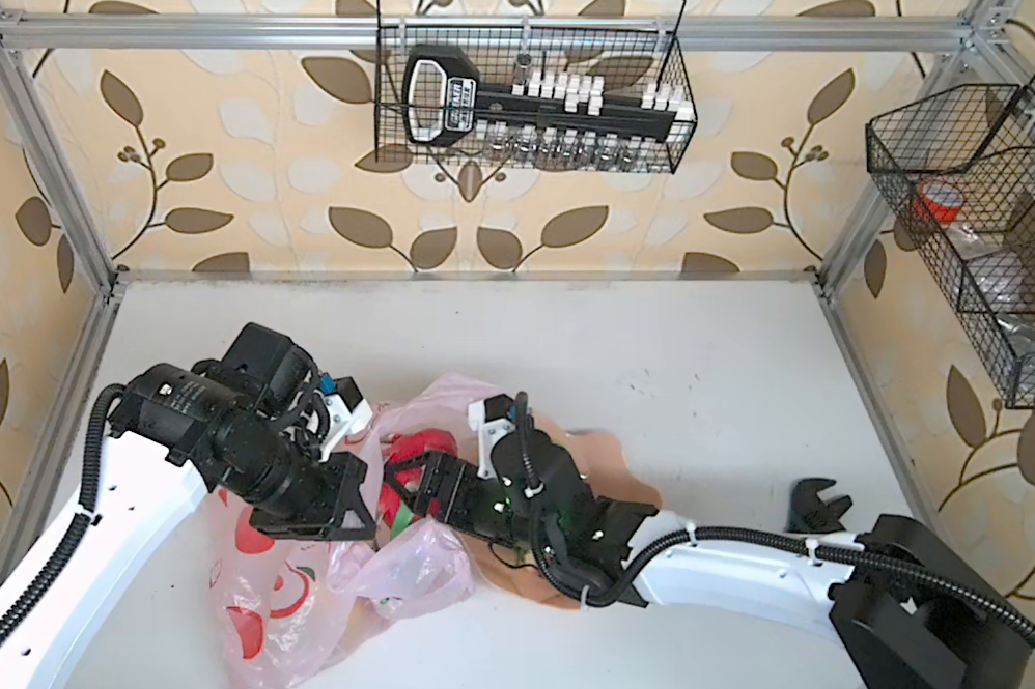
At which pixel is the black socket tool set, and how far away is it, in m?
(538, 118), 0.859 m
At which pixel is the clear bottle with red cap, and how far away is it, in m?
(942, 206), 0.820 m
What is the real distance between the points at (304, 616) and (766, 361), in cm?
77.1
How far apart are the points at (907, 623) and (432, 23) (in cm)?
77.9
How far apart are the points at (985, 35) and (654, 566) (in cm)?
78.8
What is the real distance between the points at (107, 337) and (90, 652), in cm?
83.5
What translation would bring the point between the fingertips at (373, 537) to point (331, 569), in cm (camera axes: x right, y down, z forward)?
-3.6, 2.2, -2.6
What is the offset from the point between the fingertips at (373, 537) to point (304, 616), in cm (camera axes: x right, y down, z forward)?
-7.1, 8.9, 4.4
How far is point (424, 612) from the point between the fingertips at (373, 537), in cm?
12.6
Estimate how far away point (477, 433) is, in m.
0.79
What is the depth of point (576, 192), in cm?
114.2
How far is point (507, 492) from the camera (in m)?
0.67
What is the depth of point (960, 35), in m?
0.93
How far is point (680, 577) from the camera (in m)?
0.58
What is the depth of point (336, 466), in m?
0.64
